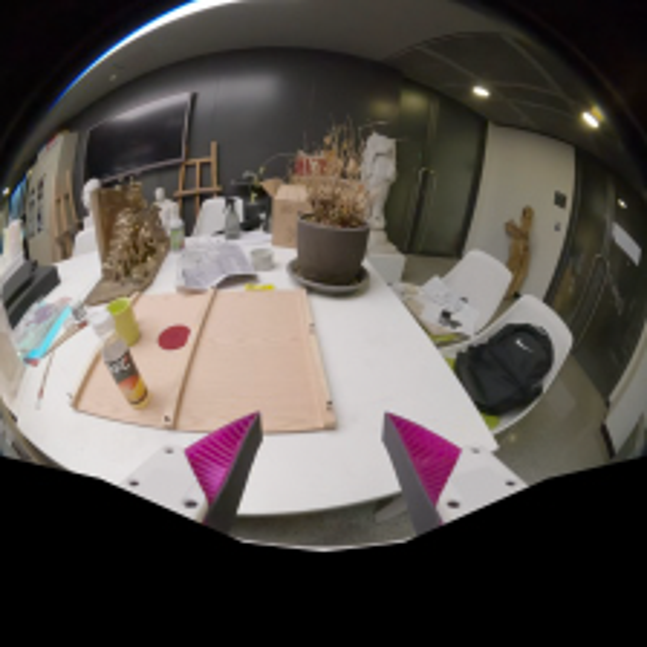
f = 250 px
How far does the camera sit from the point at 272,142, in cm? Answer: 208.1 centimetres
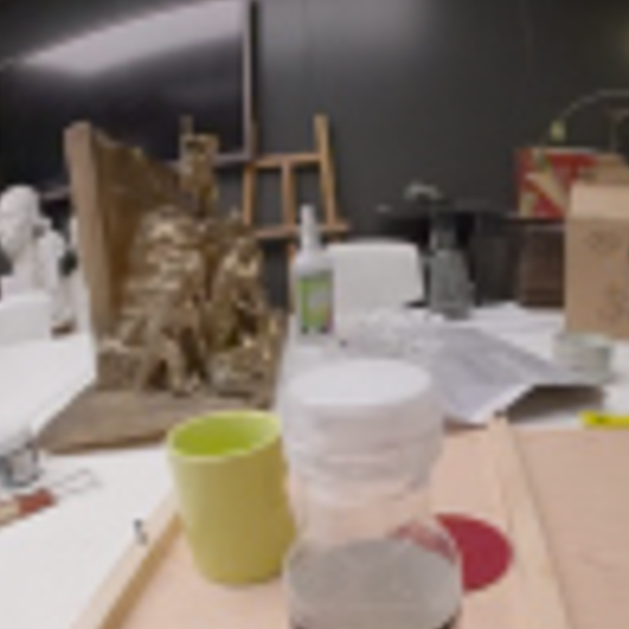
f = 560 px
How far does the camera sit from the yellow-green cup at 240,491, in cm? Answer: 33.0 centimetres
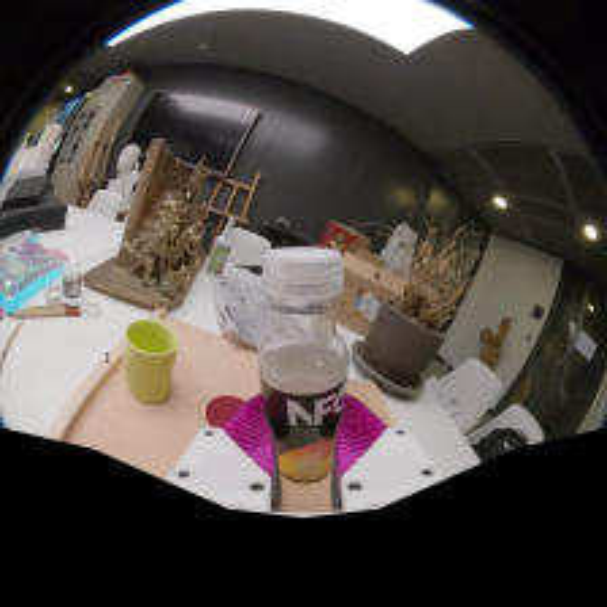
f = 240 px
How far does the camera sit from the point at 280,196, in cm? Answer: 234.1 centimetres
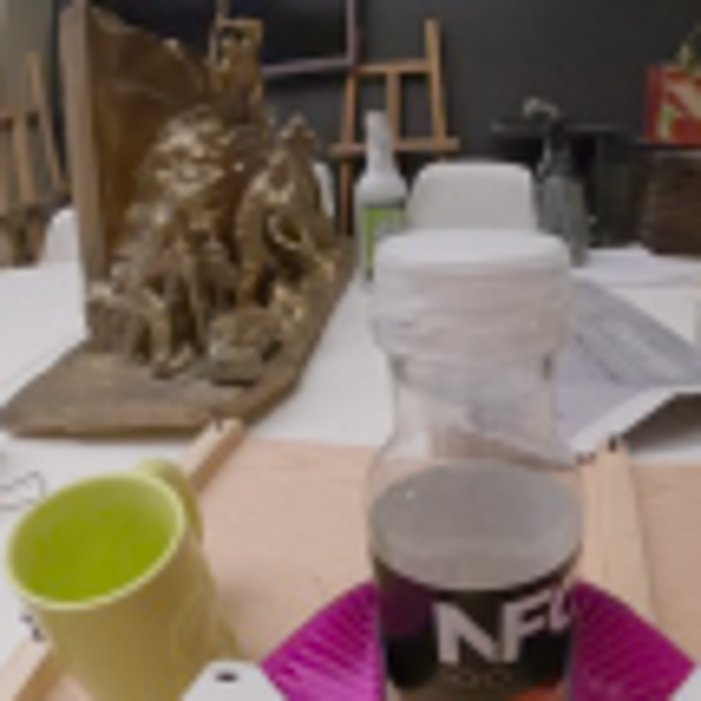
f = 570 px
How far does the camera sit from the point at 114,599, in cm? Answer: 15.9 centimetres
